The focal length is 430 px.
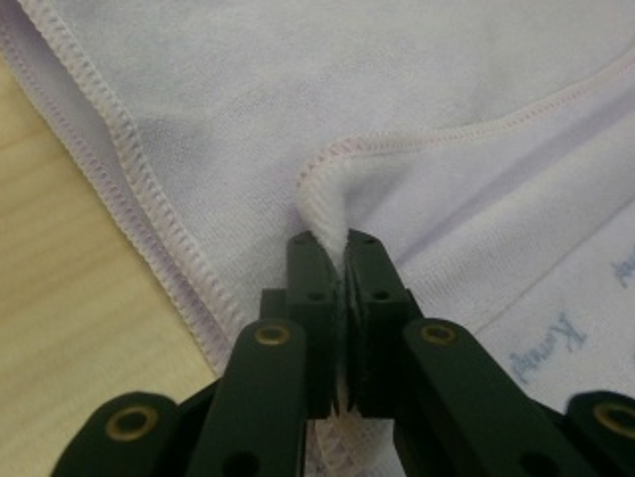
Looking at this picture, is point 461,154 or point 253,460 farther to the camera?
point 461,154

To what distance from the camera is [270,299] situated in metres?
0.087

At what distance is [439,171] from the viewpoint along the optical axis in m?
0.144

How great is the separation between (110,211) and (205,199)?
2.4 centimetres

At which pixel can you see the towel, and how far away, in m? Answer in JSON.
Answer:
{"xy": [423, 90], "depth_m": 0.167}

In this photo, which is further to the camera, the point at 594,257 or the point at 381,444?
the point at 594,257

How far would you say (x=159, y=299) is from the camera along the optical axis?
97mm

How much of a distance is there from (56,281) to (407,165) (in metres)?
0.106

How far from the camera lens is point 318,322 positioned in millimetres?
78

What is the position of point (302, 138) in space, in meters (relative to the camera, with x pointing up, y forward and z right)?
(0.031, 0.136, -0.005)

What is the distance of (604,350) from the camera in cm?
13.6

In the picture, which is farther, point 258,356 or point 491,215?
point 491,215

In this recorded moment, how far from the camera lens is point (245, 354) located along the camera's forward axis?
65 millimetres

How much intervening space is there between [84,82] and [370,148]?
0.269ft

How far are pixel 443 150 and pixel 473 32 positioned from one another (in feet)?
0.242

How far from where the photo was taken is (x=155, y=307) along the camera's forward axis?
102 millimetres

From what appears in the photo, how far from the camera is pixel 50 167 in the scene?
117mm

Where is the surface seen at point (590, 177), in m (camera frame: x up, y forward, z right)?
(0.023, 0.171, 0.104)
